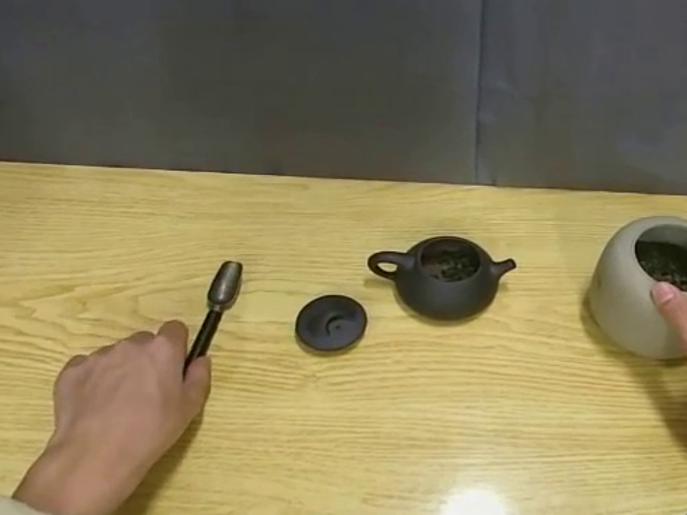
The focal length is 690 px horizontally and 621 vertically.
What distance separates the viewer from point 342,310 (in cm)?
60.1

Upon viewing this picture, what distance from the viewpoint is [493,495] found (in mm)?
512

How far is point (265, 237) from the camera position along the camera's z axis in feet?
2.229

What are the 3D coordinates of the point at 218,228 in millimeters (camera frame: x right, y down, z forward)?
(-114, -32, 692)

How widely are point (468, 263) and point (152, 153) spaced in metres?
0.330

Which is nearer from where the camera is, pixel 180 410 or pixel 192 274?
pixel 180 410

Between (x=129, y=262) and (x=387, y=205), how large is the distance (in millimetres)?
237

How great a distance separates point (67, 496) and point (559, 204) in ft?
1.545

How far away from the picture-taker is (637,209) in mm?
664

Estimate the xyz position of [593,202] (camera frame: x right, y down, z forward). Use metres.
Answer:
(0.252, -0.060, 0.667)

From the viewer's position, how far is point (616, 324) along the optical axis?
54.3 cm

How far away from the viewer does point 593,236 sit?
0.645 metres

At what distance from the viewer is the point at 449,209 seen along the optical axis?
2.242 ft

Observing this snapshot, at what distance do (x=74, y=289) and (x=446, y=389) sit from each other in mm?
335

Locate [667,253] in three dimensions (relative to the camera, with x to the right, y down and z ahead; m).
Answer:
(0.287, 0.000, 0.574)

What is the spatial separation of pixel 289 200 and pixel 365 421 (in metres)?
0.263

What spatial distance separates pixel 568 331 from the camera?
591 mm

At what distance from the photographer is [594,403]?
549 mm

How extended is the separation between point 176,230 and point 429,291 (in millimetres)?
253
